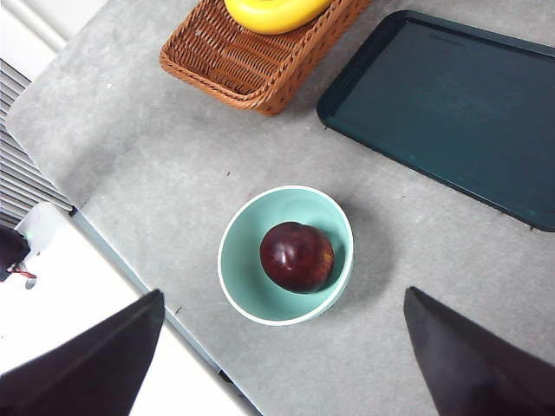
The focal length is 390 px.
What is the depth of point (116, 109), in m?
0.571
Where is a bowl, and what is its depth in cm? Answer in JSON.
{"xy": [238, 277], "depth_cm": 35.1}
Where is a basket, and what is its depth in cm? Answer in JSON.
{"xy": [235, 61], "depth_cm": 50.8}
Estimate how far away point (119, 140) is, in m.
0.541
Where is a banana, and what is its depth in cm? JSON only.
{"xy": [273, 13], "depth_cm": 45.7}
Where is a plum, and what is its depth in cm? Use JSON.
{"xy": [297, 256], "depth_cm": 31.3}
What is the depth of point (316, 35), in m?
0.400
